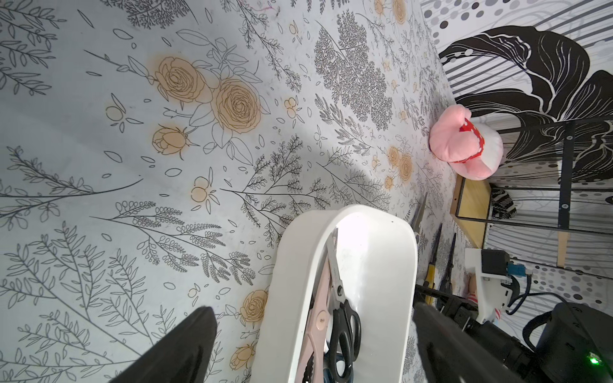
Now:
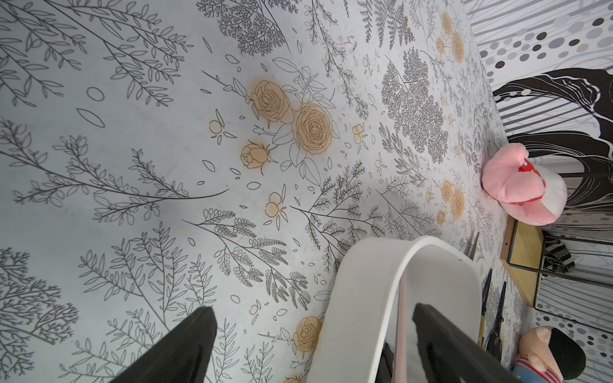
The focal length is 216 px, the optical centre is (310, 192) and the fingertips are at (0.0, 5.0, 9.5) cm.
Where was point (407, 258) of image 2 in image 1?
[329, 229]
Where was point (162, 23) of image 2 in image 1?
out of view
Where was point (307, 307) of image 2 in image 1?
[252, 282]
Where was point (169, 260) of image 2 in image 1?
[82, 259]
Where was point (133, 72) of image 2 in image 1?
out of view
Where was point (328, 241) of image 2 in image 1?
[268, 218]
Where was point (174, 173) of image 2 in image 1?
[69, 168]
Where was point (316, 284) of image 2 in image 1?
[260, 260]
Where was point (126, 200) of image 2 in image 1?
[12, 203]
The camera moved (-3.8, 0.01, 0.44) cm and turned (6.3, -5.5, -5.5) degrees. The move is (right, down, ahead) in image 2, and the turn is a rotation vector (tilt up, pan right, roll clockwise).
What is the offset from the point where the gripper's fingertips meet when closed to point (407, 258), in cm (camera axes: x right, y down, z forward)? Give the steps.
In image 1: (329, 229)
Lens distortion: small
With the camera's turn undone = (329, 229) rotated by (-6.3, 5.5, 5.5) degrees = (346, 257)
Parallax in x = 346 - 407 = -61 px
Pixels from centre = 346 - 310 = 36 px
Depth = (focal length × move right - pixels from centre × move ahead) / parallax = (216 × (-3.8) - 36 × 0.44) / (-61) = (-820.8 - 15.84) / (-61) = -836.64 / (-61) = 13.7 cm
Right of the camera ≈ 6.1 cm
Down from the camera ≈ 3.9 cm
From the fingertips = (right, down, depth) - fingertips = (6.1, 3.9, 13.7) - (0.0, 5.0, 9.5) = (6.1, -1.1, 4.2) cm
Between the fingers? no
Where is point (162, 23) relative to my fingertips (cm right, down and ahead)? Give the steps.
In image 1: out of view, so can't triangulate
Depth by eye ≈ 12.0 cm
Right of the camera ≈ -8.3 cm
Down from the camera ≈ -8.8 cm
From the fingertips = (right, down, depth) - fingertips = (-8.3, -8.8, 12.0) - (0.0, 5.0, 9.5) = (-8.3, -13.8, 2.5) cm
Between the fingers? no
